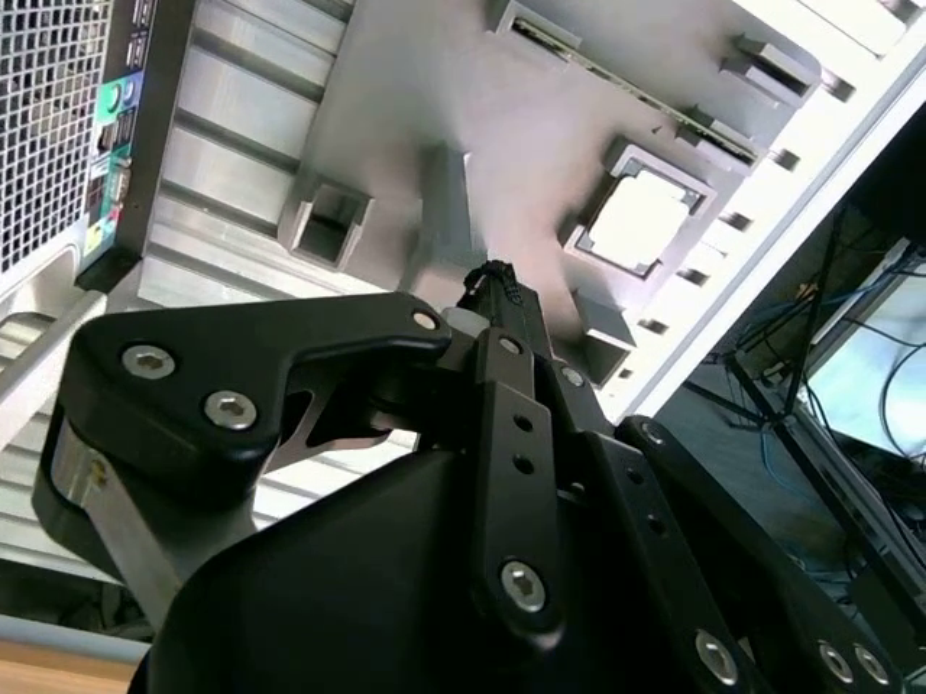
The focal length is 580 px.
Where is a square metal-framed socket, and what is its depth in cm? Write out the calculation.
Position in the image: (628, 162)
Opposite edges: (606, 270), (668, 164)
Apparent size = sqrt((668 - 606)^2 + (270 - 164)^2) = 123 px
True size ≈ 6.4 cm
Distance = focal length * true size / apparent size = 580 * 6.4 / 123 = 30.2 cm
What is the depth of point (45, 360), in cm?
23.4
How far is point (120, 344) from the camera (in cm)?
7.6
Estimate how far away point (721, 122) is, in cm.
29.1
